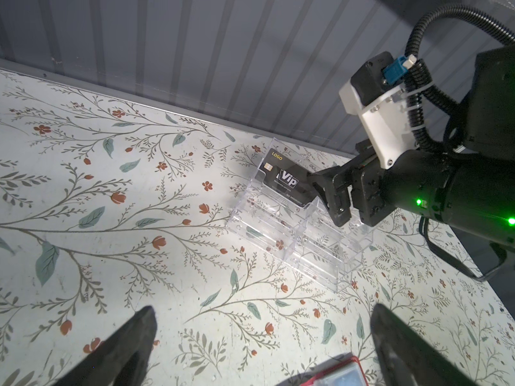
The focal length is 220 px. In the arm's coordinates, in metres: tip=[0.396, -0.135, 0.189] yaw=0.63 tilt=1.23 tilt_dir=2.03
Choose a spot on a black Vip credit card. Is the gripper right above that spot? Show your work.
Black Vip credit card: pixel (286, 174)
Going straight down, the gripper lands at: (188, 360)
Offset right in the picture ≈ 0.073 m
Offset up in the picture ≈ 0.185 m
Picture right, in the arm's axes = (cos(yaw), sin(yaw)) = (cos(0.63), sin(0.63)) = (0.808, 0.589)
Picture up, in the arm's axes = (-sin(yaw), cos(yaw)) = (-0.589, 0.808)
Move = offset right × picture right + offset up × picture up = 0.073 × (0.808, 0.589) + 0.185 × (-0.589, 0.808) = (-0.050, 0.192) m
New position = tip + move = (0.396, -0.135) + (-0.050, 0.192) = (0.346, 0.057) m
Length of the move = √((-0.050)² + 0.192²) = 0.198 m
Lined up (within 0.02 m)? 0.198 ≥ 0.02, so no
